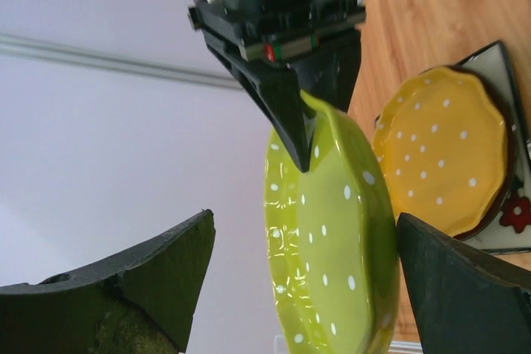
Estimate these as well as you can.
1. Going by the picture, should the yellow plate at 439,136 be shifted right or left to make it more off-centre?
right
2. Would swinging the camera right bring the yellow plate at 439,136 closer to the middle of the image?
yes
